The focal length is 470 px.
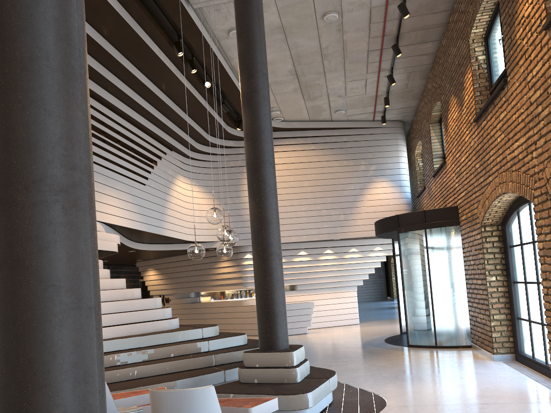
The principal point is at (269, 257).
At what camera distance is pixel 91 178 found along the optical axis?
169 centimetres

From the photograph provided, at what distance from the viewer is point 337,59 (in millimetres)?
10038

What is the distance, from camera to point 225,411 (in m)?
4.60

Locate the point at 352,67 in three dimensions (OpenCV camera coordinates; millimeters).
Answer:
(1822, -4194, 10449)

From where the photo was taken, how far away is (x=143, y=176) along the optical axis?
1068 centimetres

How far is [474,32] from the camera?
7451 mm

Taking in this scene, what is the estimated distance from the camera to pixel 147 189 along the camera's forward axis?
10681 millimetres

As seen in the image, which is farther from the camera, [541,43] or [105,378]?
[105,378]

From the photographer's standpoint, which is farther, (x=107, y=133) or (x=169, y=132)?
(x=169, y=132)

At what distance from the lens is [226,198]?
45.5 ft

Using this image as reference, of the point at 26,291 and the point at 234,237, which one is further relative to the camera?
the point at 234,237

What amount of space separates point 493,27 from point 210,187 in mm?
8502

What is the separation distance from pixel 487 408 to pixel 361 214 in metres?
9.37

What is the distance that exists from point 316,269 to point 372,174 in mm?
3362

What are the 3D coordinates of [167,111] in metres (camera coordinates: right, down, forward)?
(-2.33, -3.31, 10.73)

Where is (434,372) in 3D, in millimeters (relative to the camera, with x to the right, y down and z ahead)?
(2476, 1734, 7140)

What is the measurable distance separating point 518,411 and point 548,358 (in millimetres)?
1930

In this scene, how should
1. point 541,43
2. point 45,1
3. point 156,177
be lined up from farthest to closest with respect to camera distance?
point 156,177 > point 541,43 > point 45,1

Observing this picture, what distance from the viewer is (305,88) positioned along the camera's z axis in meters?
11.4

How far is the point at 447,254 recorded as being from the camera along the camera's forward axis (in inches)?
368

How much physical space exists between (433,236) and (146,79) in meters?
6.47

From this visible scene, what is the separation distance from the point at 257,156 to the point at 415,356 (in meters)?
4.99

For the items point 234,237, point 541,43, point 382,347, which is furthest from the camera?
point 382,347
